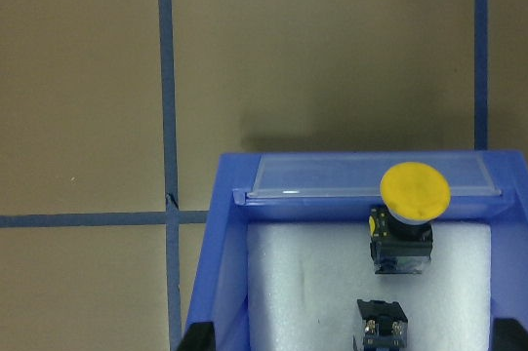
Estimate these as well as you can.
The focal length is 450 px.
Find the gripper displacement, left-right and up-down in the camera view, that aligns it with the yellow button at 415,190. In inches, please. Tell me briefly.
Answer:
Roughly 1.7 inches right and 1.4 inches up.
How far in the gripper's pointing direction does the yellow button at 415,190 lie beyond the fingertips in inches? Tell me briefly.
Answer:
3.7 inches along the approach axis.
